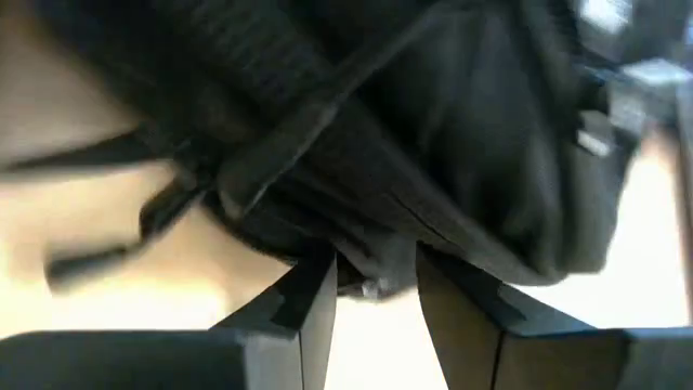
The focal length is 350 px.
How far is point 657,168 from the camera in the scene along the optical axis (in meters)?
0.385

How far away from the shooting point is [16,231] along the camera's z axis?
110 millimetres

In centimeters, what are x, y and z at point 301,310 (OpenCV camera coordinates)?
(-0.8, 2.1, 6.3)

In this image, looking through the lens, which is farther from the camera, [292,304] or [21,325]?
[21,325]

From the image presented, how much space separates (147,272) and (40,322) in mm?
33

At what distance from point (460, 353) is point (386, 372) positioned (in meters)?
0.119

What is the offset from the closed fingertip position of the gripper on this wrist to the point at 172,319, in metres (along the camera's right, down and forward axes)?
(-0.077, 0.028, 0.022)

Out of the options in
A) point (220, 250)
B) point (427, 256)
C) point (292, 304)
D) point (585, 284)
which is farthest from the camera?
point (585, 284)

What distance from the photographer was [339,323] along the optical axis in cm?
16.7

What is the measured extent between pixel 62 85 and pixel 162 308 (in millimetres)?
85

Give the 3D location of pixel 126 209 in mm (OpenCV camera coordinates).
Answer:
(-80, 5, 125)

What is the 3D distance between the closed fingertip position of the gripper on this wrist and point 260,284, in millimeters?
65

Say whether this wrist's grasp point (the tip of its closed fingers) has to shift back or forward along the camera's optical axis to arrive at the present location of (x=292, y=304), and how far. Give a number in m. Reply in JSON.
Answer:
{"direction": "back", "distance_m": 0.044}

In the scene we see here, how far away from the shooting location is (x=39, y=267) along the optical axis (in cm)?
11.2

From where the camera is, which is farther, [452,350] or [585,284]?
[585,284]

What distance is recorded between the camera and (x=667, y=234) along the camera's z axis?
1.273 ft

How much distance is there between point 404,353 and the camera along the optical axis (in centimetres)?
18.7

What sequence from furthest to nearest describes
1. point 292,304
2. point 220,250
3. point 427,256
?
point 220,250
point 427,256
point 292,304

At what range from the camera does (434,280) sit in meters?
0.088

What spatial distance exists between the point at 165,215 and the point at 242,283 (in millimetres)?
41

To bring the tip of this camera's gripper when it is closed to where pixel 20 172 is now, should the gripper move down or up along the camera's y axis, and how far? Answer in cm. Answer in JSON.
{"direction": "up", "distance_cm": 2.6}

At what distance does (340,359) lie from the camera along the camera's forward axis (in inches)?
6.55

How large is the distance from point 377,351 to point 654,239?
36.9cm

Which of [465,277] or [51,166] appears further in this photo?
[51,166]

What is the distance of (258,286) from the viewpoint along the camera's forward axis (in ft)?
0.484

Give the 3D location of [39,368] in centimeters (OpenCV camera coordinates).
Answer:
(-3.1, 1.7, 3.4)

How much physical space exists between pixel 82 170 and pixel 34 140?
1.6cm
